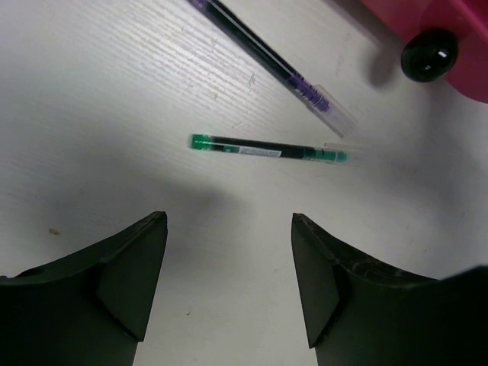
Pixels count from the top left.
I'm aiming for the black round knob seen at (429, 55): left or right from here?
Right
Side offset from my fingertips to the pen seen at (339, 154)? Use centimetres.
8 centimetres to the right
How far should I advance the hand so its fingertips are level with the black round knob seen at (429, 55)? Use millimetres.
92 millimetres
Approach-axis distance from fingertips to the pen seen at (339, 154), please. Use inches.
3 inches
